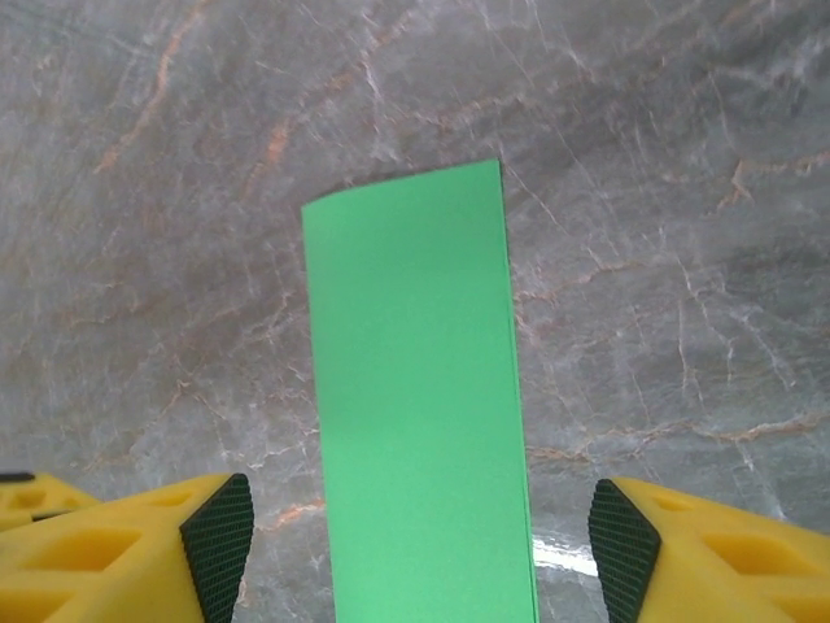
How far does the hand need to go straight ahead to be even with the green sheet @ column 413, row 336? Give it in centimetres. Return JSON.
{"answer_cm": 10.8}
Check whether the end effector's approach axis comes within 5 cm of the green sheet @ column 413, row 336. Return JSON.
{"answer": true}
